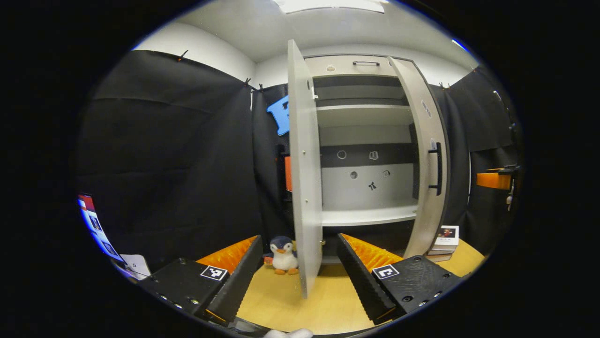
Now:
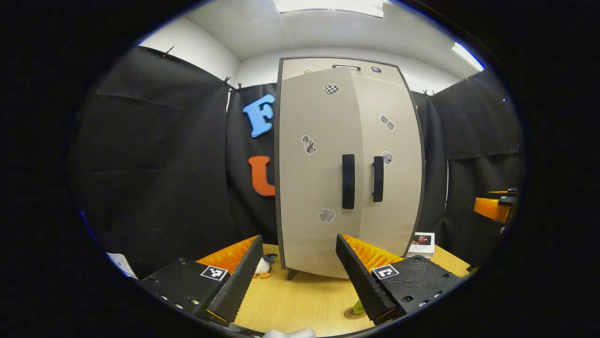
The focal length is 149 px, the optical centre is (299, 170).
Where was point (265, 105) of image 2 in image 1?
[288, 104]
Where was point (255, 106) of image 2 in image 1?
[278, 105]
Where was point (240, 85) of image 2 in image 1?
[261, 86]
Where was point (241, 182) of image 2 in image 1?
[269, 180]
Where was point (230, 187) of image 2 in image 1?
[258, 185]
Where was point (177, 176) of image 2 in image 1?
[205, 175]
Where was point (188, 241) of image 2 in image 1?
[215, 239]
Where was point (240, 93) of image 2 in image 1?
[262, 93]
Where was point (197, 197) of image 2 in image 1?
[225, 196]
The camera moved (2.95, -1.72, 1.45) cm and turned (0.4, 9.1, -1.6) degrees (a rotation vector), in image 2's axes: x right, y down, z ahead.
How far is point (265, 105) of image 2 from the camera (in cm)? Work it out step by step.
In image 1: (288, 104)
Lens distortion: too large to triangulate
Depth ≈ 103.5 cm
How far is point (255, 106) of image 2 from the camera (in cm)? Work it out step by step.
In image 1: (278, 105)
Lens distortion: too large to triangulate
Depth ≈ 105.1 cm
